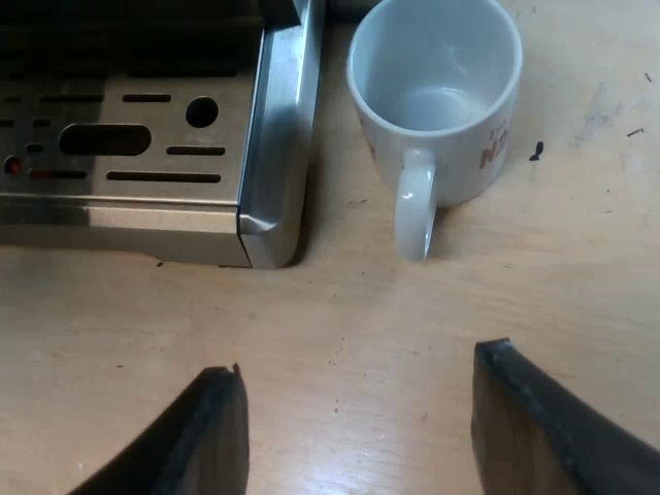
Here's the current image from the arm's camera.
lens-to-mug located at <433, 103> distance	15.1 in.
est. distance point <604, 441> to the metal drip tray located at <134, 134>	13.1 in.
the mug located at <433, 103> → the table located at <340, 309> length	5.4 in.
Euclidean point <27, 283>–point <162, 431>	14.2 in.
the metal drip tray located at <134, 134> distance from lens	14.2 in.
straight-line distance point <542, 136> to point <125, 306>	10.7 in.
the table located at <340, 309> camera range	14.5 in.
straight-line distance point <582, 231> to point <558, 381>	3.4 in.
